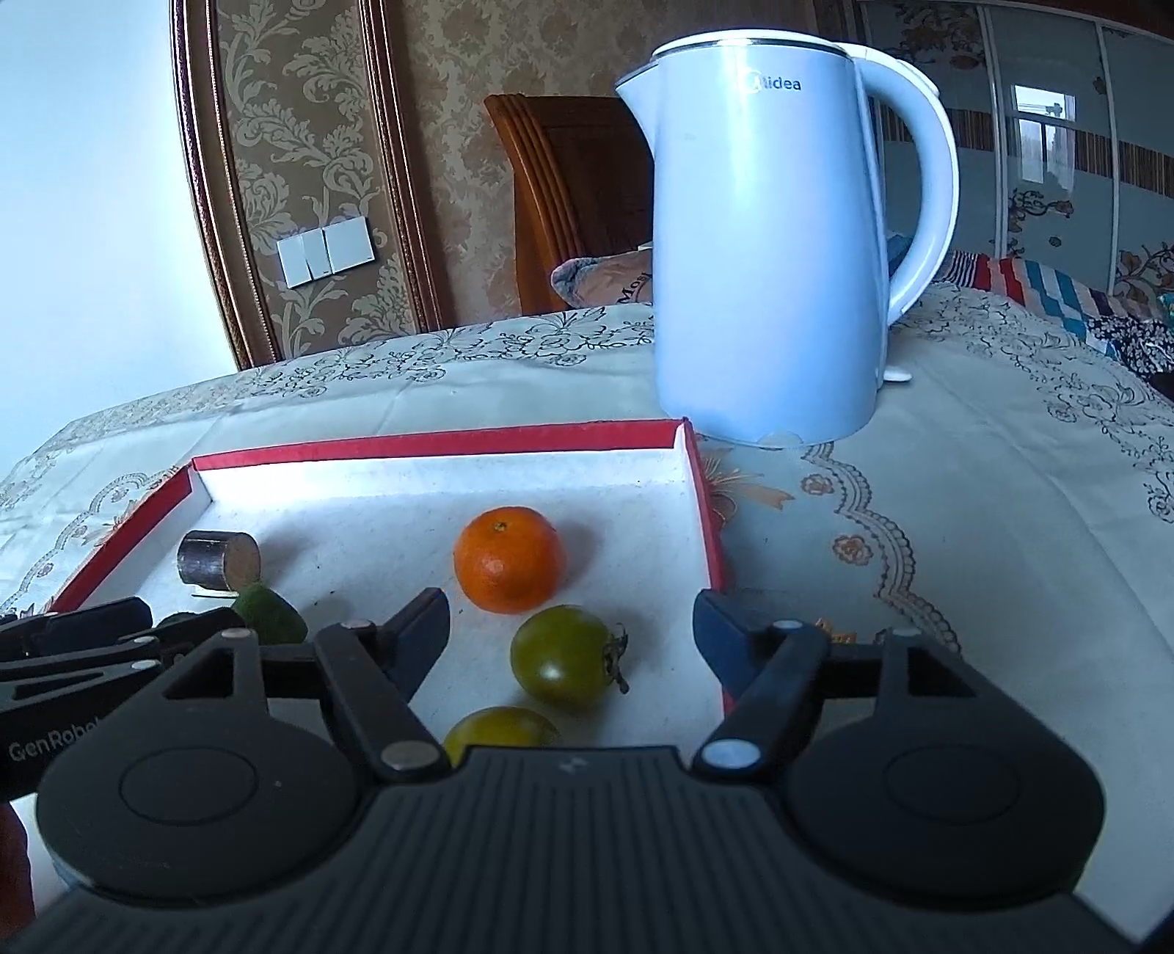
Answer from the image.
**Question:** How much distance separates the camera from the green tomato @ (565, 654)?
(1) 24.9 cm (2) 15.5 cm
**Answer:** (2)

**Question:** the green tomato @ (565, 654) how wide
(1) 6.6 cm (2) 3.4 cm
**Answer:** (2)

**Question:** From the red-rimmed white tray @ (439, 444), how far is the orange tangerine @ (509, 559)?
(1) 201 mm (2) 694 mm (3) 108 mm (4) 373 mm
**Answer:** (3)

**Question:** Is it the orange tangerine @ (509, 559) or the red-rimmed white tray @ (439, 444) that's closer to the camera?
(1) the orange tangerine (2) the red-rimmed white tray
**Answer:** (1)

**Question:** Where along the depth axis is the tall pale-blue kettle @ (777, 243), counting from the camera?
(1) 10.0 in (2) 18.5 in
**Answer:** (1)

